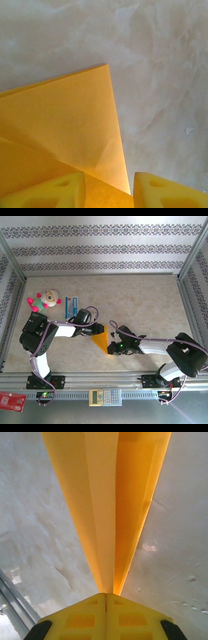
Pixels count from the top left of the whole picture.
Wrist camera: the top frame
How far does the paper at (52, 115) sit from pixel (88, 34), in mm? 38 millimetres
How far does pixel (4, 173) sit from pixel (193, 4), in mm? 168 millimetres
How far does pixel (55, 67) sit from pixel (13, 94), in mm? 19 millimetres
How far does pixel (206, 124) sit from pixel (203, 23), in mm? 85 millimetres
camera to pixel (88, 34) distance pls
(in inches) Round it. 4 inches
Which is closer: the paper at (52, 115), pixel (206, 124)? The paper at (52, 115)
